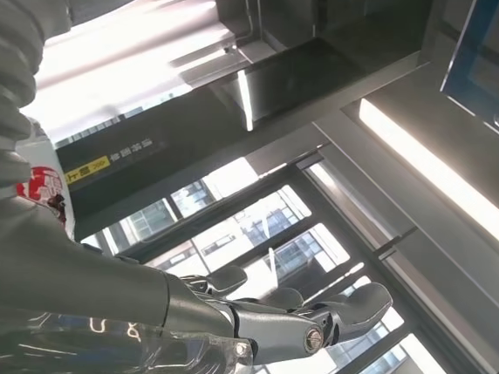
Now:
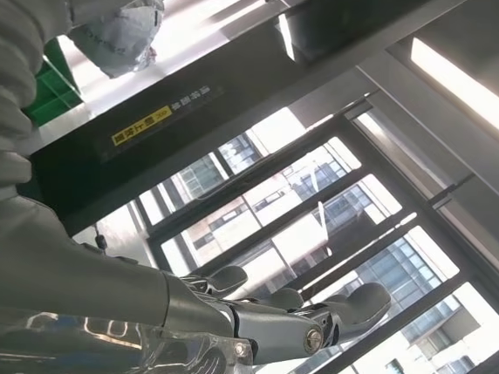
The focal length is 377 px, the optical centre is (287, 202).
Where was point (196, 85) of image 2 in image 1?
[140, 137]
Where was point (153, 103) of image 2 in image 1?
[92, 152]
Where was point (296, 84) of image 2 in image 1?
[240, 142]
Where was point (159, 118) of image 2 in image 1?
[95, 168]
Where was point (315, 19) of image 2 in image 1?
[265, 82]
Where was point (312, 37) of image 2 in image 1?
[262, 98]
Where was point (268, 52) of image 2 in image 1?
[215, 110]
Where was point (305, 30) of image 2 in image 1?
[252, 92]
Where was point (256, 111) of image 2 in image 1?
[199, 166]
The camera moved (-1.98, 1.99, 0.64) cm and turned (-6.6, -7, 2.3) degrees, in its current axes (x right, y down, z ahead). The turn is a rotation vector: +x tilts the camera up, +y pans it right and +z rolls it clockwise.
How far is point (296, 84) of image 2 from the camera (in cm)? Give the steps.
Match in image 1: (240, 142)
Lens distortion: small
Without the rotation = (240, 142) rotated by (6.6, 7, -2.3) degrees = (282, 98)
Parallax in x = 282 − 296 = -14 px
Pixels from centre = 282 − 287 = -5 px
Depth = (focal length × move right − pixels from centre × move ahead) / parallax = (377 × (-1.98) − (-5) × 0.64) / (-14) = (-746.46 − (-3.2)) / (-14) = -743.26 / (-14) = 53.1 cm
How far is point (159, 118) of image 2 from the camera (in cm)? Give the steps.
Match in image 1: (95, 168)
Lens distortion: small
Without the rotation = (95, 168) rotated by (6.6, 7, -2.3) degrees = (145, 133)
Parallax in y = 133 − 118 = 15 px
Pixels from centre = 133 − 202 = -69 px
Depth = (focal length × move down − pixels from centre × move ahead) / parallax = (377 × 1.99 − (-69) × 0.64) / 15 = (750.23 − (-44.16)) / 15 = 794.39 / 15 = 53.0 cm
